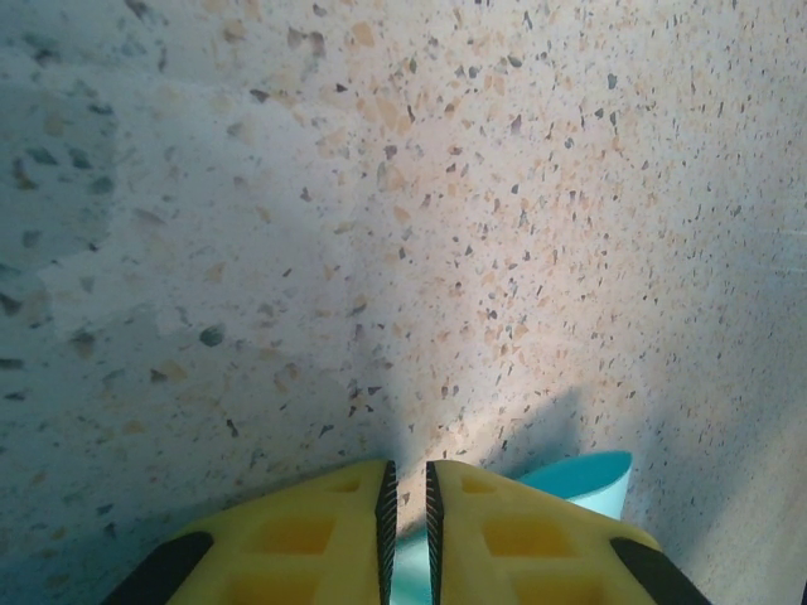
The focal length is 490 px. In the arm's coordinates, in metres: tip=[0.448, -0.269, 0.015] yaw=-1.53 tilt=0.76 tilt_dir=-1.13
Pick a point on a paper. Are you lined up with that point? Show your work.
Paper: pixel (583, 482)
Where the gripper would land, going straight down: (395, 472)
Gap right in the picture ≈ 0.054 m
Gap up in the picture ≈ -0.019 m
Picture right, in the arm's axes = (cos(yaw), sin(yaw)) = (cos(-1.53), sin(-1.53)) = (0.041, -0.999)
Picture up, in the arm's axes = (-sin(yaw), cos(yaw)) = (0.999, 0.041)
Move = gap right · picture right + gap up · picture up = 0.054 · (0.041, -0.999) + (-0.019) · (0.999, 0.041) = (-0.017, -0.055) m
Target = tip + move = (0.448, -0.269) + (-0.017, -0.055) = (0.431, -0.324) m
Length of the move = √((-0.017)² + (-0.055)²) = 0.058 m
Lined up (within 0.02 m)? 0.058 ≥ 0.02, so no
